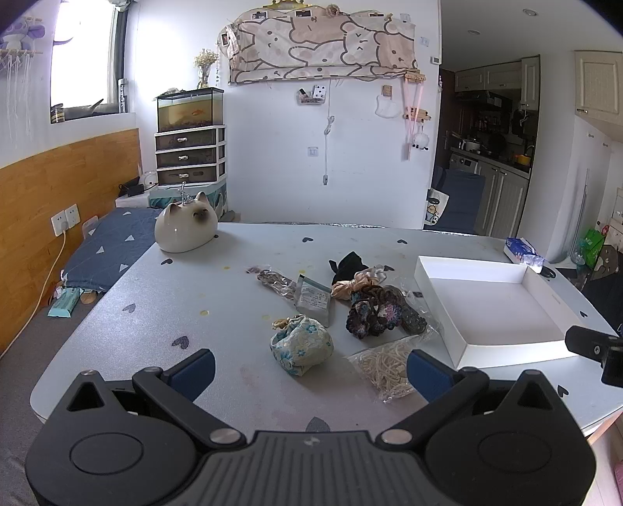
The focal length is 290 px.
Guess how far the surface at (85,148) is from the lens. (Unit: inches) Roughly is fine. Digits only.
35
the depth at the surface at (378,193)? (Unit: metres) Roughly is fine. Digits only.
1.55
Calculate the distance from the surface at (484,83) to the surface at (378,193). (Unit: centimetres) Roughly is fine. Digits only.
226
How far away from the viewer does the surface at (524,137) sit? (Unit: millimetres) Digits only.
1865
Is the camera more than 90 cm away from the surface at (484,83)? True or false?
True.
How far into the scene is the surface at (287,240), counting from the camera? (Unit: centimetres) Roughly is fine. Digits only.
73
